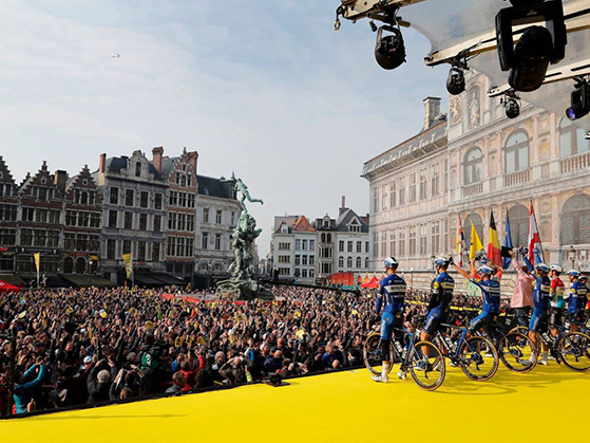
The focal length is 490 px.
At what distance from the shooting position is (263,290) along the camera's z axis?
34.6 m

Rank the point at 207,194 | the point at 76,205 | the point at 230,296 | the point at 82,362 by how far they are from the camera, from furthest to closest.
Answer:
the point at 207,194 > the point at 76,205 > the point at 230,296 > the point at 82,362

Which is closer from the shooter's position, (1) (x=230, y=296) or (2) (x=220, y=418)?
(2) (x=220, y=418)

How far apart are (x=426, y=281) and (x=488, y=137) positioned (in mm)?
11608

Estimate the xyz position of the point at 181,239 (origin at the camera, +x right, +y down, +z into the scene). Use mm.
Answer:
(-13520, 2134, 58795)

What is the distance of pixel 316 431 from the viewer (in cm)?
539

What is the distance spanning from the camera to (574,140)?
2832 centimetres

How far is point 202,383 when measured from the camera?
322 inches

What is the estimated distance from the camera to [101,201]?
52.5 meters

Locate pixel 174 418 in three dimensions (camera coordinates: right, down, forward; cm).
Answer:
(-142, 231, 584)

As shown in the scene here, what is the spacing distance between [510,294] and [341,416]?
24.6 meters

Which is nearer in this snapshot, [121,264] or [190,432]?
[190,432]

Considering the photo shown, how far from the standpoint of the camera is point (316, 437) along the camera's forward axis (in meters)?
5.21

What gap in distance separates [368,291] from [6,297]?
26.6 metres

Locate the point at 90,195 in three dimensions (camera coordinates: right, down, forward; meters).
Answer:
(-21.23, -2.74, 51.64)

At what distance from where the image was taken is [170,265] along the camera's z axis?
190ft

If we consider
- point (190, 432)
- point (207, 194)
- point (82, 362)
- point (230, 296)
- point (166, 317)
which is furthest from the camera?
point (207, 194)

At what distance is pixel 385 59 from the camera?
22.5 ft

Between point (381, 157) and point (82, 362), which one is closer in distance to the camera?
point (82, 362)

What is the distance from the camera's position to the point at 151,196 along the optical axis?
5622cm

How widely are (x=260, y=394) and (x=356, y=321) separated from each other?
9.73 m

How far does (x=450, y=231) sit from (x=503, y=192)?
738 centimetres

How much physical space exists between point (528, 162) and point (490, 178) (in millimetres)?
3628
